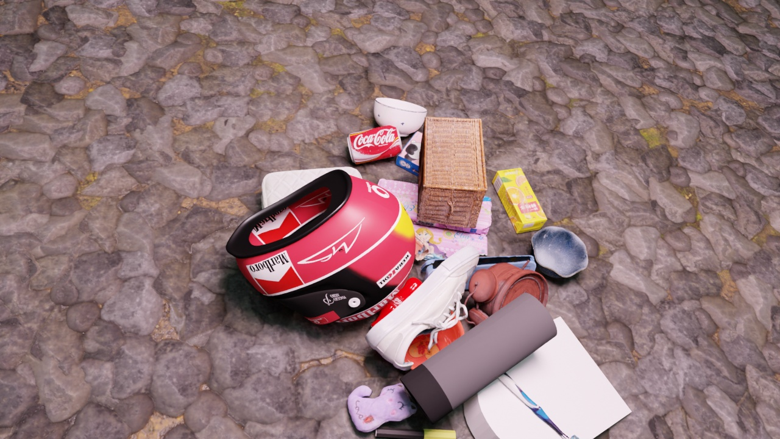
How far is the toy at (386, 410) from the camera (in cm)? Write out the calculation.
Edge pixels: (349, 416), (409, 394)
Actual size ≈ 9.8 cm
Apparent size = √((409 - 349)² + (416 - 394)²) = 64 px
Focal length ≈ 560 px
Distance = focal length · actual size / apparent size = 560 · 9.8 / 64 = 85.8 cm
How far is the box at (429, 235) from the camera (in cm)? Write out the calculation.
Edge pixels: (377, 184), (490, 199)
Actual size ≈ 22.0 cm
Apparent size = √((490 - 377)² + (199 - 184)²) = 114 px
Distance = focal length · actual size / apparent size = 560 · 22.0 / 114 = 108.1 cm
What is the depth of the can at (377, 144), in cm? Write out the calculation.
Edge pixels: (348, 150), (400, 138)
Actual size ≈ 10.9 cm
Apparent size = √((400 - 348)² + (150 - 138)²) = 53 px
Distance = focal length · actual size / apparent size = 560 · 10.9 / 53 = 115.2 cm
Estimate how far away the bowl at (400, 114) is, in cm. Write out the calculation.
Edge pixels: (373, 108), (422, 125)
Actual size ≈ 11.0 cm
Apparent size = √((422 - 373)² + (125 - 108)²) = 52 px
Distance = focal length · actual size / apparent size = 560 · 11.0 / 52 = 118.5 cm
